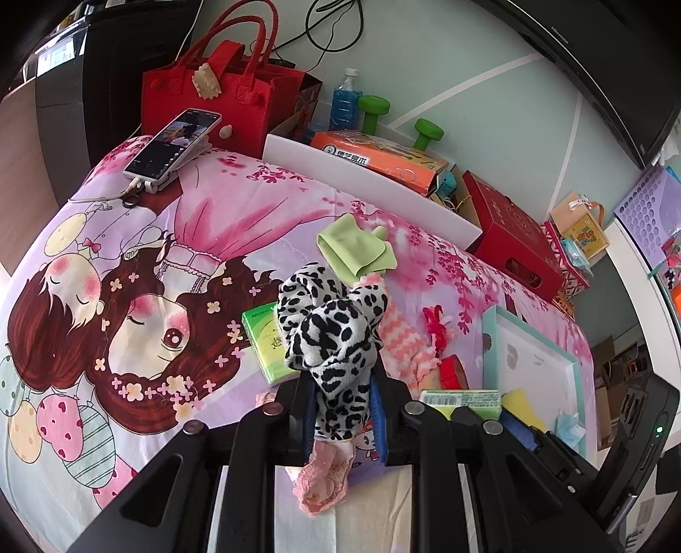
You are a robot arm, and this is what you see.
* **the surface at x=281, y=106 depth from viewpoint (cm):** 34.7
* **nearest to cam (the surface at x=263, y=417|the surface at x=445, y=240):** surface at x=263, y=417
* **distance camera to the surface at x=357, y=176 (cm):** 37.9
